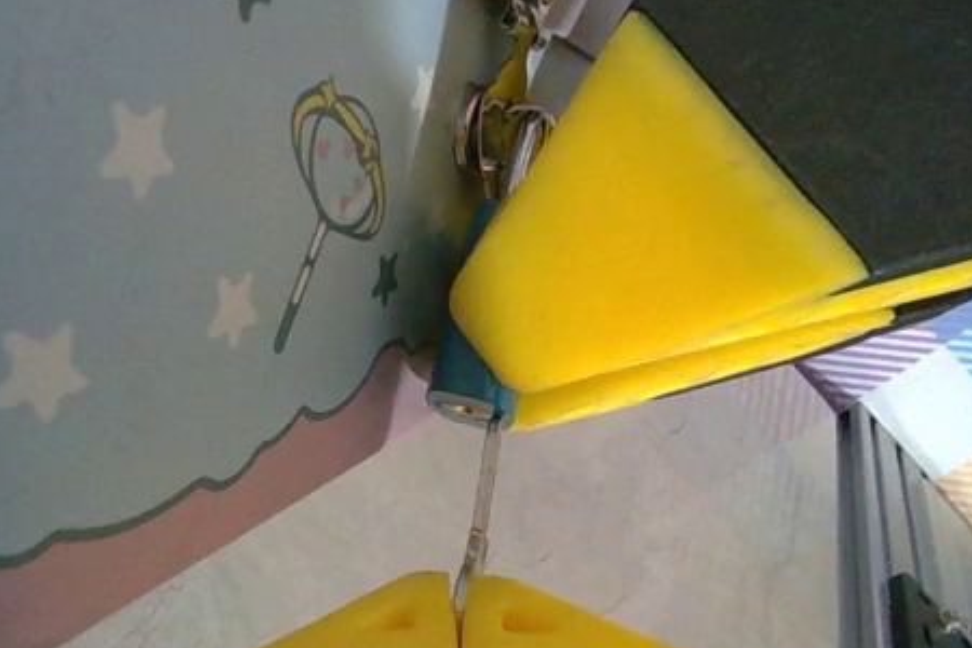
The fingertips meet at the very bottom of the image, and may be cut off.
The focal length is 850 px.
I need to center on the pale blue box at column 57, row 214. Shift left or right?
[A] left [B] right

A

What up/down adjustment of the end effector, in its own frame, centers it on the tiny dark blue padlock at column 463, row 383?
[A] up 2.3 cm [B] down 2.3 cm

A

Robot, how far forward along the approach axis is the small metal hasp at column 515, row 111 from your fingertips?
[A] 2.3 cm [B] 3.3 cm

B

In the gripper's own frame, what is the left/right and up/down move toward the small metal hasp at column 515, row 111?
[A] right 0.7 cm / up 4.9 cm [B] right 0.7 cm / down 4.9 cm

A

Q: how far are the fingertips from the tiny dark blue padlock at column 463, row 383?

2.7 cm

